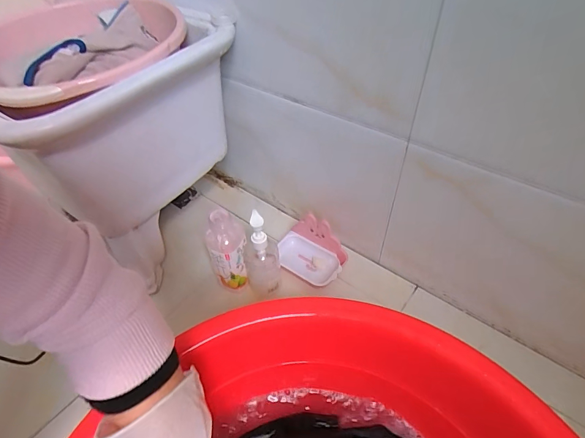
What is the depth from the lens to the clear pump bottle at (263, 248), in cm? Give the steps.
Opposite edges: (254, 209), (267, 298)
Physical size parallel to the image plane ≈ 16.2 cm
Size in the image = √((267 - 254)² + (298 - 209)²) = 90 px
Focal length ≈ 350 px
Distance from the camera = focal length · physical size / size in the image = 350 · 16.2 / 90 = 63.0 cm
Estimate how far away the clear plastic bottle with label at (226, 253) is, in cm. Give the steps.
Opposite edges: (223, 208), (227, 288)
Physical size parallel to the image plane ≈ 14.6 cm
Size in the image = √((227 - 223)² + (288 - 208)²) = 80 px
Distance from the camera = focal length · physical size / size in the image = 350 · 14.6 / 80 = 63.9 cm
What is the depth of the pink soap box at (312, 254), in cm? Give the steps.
Opposite edges: (286, 234), (342, 269)
Physical size parallel to the image plane ≈ 13.4 cm
Size in the image = √((342 - 286)² + (269 - 234)²) = 66 px
Distance from the camera = focal length · physical size / size in the image = 350 · 13.4 / 66 = 71.1 cm
